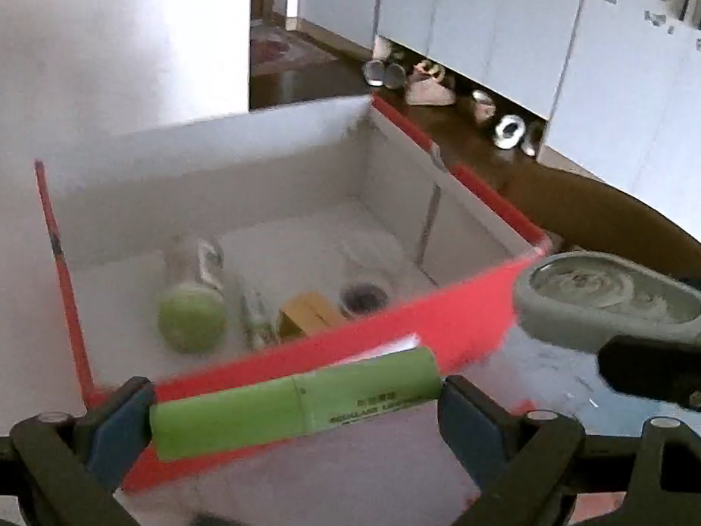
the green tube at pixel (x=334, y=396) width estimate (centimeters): 1.5
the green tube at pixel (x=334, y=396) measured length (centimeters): 7.1
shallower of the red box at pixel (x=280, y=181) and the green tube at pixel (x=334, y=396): green tube
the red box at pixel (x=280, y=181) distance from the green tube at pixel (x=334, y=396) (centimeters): 33.2
